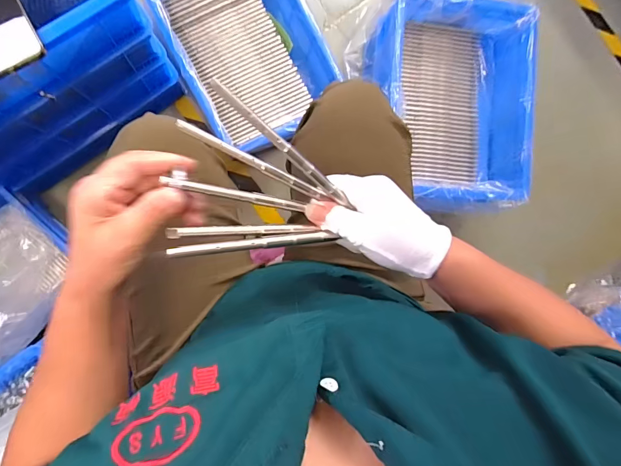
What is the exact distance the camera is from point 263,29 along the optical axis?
0.781 metres

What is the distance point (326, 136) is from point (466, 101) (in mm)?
523

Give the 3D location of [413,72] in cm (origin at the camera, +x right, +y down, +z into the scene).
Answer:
(22.0, -34.8, 77.4)

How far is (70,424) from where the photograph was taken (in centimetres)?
29.6

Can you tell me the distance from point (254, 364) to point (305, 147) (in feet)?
0.964

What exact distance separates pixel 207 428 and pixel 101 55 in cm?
53.8

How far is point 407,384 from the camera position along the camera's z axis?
0.211 meters

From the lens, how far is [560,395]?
21.7 cm

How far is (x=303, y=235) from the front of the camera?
303 millimetres

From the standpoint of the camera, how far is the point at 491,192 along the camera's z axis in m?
0.746

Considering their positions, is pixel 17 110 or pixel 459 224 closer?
pixel 17 110

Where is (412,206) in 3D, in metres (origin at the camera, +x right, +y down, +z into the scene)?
(0.089, -0.025, 0.327)

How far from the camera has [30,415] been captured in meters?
0.298

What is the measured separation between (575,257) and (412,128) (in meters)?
0.883

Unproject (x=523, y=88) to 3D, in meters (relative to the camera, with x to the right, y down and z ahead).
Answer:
(0.430, -0.298, 0.752)

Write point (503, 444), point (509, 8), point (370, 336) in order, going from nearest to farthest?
point (503, 444) → point (370, 336) → point (509, 8)

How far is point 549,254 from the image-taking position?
1.385m

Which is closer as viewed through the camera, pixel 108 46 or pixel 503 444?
pixel 503 444

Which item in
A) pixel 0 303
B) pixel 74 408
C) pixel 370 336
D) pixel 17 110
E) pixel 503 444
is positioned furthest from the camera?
pixel 0 303

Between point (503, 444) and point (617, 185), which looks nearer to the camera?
point (503, 444)

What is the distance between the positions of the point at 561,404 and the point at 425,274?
12.0 centimetres

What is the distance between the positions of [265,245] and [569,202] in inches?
54.18

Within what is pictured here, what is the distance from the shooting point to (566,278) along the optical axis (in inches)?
53.73
